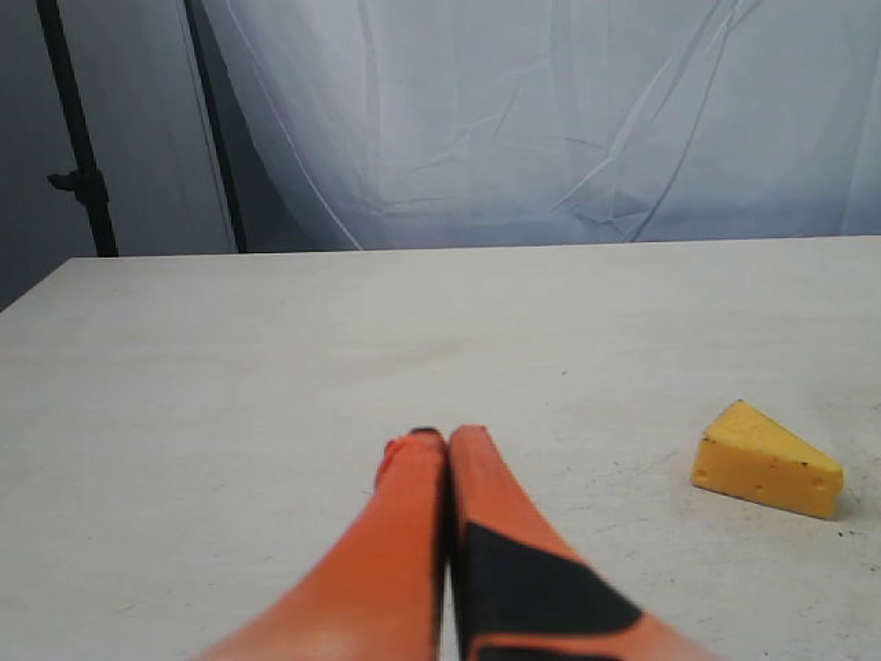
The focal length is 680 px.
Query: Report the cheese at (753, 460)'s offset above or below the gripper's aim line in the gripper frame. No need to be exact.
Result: 5 in down
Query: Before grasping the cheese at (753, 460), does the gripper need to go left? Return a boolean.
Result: false
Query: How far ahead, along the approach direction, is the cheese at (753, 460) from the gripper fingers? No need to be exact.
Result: 8 in
